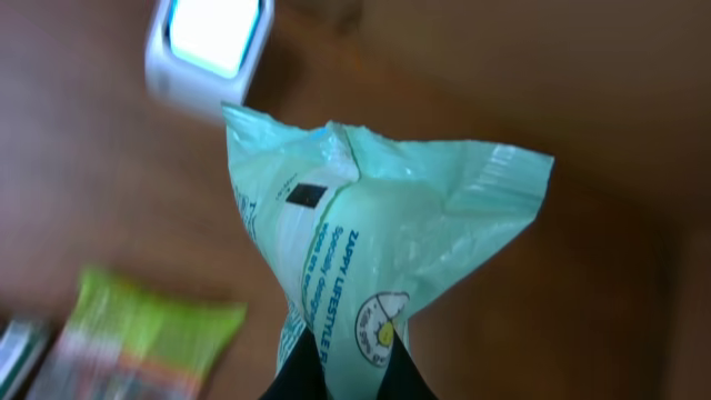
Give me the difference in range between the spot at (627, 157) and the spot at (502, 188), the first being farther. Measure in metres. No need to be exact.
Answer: 0.42 meters
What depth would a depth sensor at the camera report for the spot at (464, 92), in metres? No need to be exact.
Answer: 0.48 meters
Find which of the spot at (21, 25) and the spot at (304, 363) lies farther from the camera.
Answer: the spot at (21, 25)
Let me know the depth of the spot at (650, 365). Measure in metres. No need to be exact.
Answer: 0.57 meters
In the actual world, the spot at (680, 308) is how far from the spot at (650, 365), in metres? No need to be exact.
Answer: 0.13 meters
